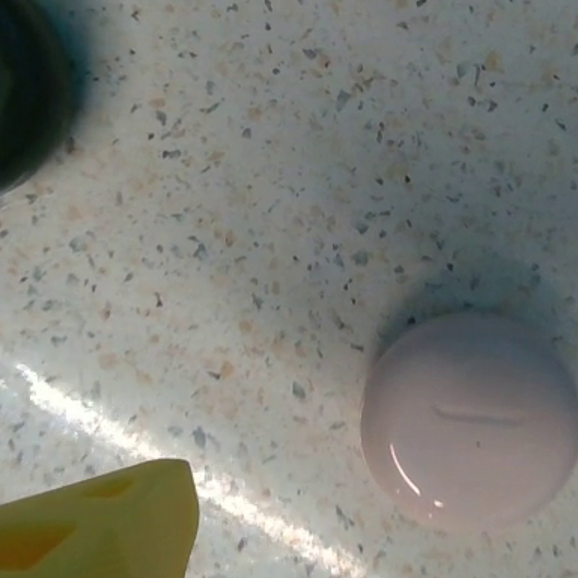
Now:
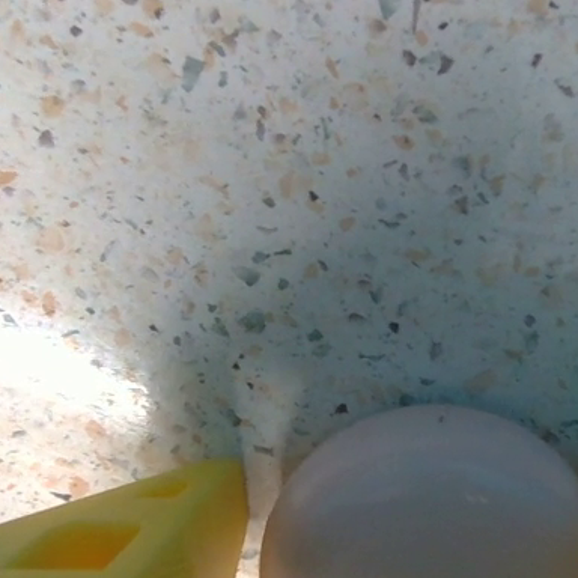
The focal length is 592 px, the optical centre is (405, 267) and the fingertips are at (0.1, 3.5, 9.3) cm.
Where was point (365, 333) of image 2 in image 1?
[431, 269]
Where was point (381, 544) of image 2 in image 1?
[444, 385]
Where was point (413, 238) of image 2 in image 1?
[466, 209]
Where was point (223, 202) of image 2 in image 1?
[351, 179]
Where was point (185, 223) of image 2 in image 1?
[326, 191]
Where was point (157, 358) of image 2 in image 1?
[295, 279]
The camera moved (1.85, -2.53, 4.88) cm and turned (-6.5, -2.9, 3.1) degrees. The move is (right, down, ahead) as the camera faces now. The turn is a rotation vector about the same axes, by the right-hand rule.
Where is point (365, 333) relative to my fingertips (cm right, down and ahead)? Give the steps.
Match in image 1: (431, 269)
Lens distortion: small
Without the rotation = (431, 269) rotated by (6.5, 2.9, -3.1) degrees = (460, 199)
Disparity in y = 199 - 333 = -134 px
Pixels from centre = 199 - 267 = -68 px
Depth = (focal length · move down - pixels from centre · move ahead) / disparity = (592 · (-2.53) - (-68) · 4.88) / (-134) = (-1497.76 - (-331.84)) / (-134) = -1165.92 / (-134) = 8.7 cm
Right of the camera = (x - centre x) · depth / focal length = (365 - 405) · 8.7 / 592 = -0.6 cm
Down from the camera = (y - centre y) · depth / focal length = (333 - 267) · 8.7 / 592 = 1.0 cm
Offset = (right, down, depth) - fingertips = (-0.6, 1.0, 8.7) - (0.1, 3.5, 9.3) = (-0.7, -2.5, -0.6) cm
Between the fingers? no
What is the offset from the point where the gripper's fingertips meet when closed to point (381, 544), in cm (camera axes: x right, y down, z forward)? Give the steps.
Match in image 1: (444, 385)
Lens distortion: small
Without the rotation = (444, 385) rotated by (6.5, 2.9, -3.1) degrees = (478, 314)
Disparity in y = 314 - 544 = -230 px
Pixels from centre = 314 - 267 = 47 px
Depth = (focal length · move down - pixels from centre · move ahead) / disparity = (592 · (-2.53) - 47 · 4.88) / (-230) = (-1497.76 - 229.36) / (-230) = -1727.12 / (-230) = 7.5 cm
Right of the camera = (x - centre x) · depth / focal length = (381 - 405) · 7.5 / 592 = -0.3 cm
Down from the camera = (y - centre y) · depth / focal length = (544 - 267) · 7.5 / 592 = 3.5 cm
Offset = (right, down, depth) - fingertips = (-0.3, 3.5, 7.5) - (0.1, 3.5, 9.3) = (-0.4, 0.0, -1.8) cm
Between the fingers? yes
